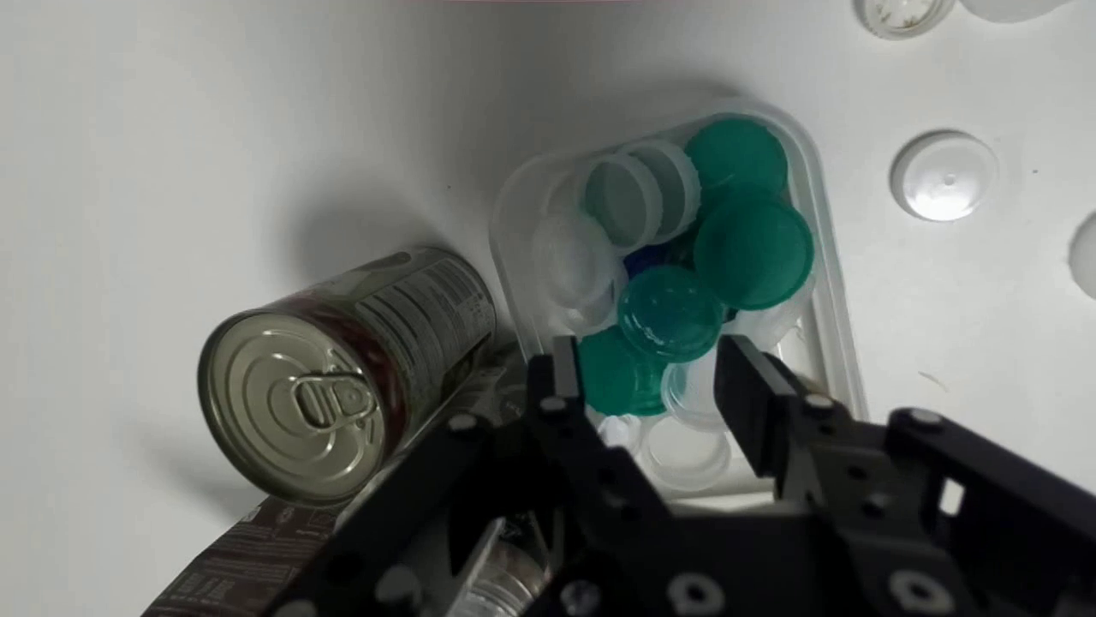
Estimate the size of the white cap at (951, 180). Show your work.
Physical span ≈ 3.4 cm
Opposite edges: (904, 149), (982, 201)
Span in the image = √((982 - 904)² + (201 - 149)²) = 94 px
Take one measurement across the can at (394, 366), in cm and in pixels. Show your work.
Physical span ≈ 12.4 cm
Opposite edges: (214, 437), (494, 328)
Span in the image = √((494 - 214)² + (437 - 328)²) = 300 px
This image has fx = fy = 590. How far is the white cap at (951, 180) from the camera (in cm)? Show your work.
Distance from the camera = focal length · physical span / span in the image = 590 · 3.4 / 94 = 21.3 cm
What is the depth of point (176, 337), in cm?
35.4
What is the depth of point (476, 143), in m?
0.27
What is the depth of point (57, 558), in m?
0.47
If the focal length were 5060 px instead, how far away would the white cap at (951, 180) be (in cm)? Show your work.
Distance from the camera = focal length · physical span / span in the image = 5060 · 3.4 / 94 = 183.0 cm
